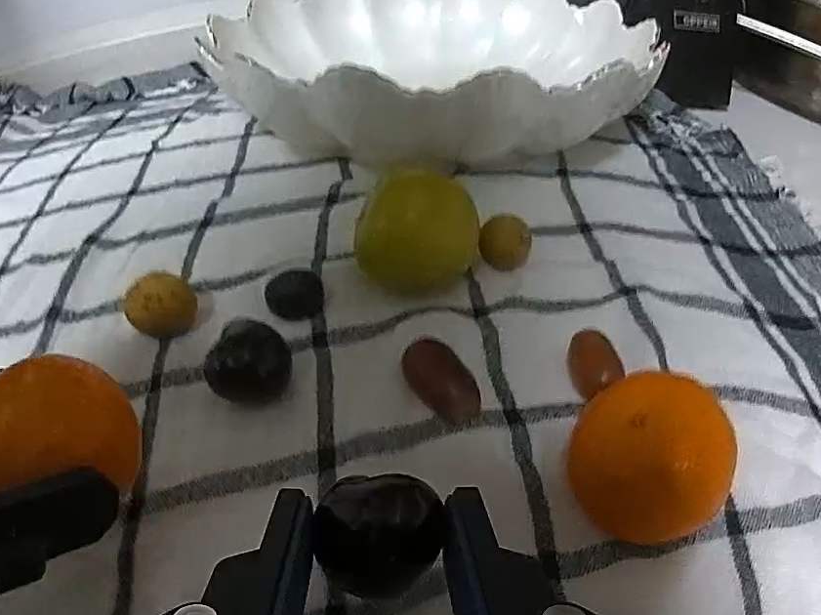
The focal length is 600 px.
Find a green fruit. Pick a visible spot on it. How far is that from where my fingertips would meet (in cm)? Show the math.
Where the fingertips would meet: at (383, 508), depth ≈ 12.9 cm
Green fruit: at (415, 237), depth ≈ 20.8 cm
Forward = object depth - fingertip depth = 20.8 - 12.9 = 7.9 cm
Right of the fingertips ≈ 1.2 cm
Down from the fingertips ≈ -7.3 cm
Straight-line distance = sqrt(forward^2 + right^2 + down^2) = sqrt(7.9^2 + 1.2^2 + (-7.3)^2) = 10.8 cm
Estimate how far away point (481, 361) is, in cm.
20.4
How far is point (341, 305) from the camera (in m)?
0.23
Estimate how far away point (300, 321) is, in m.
0.22
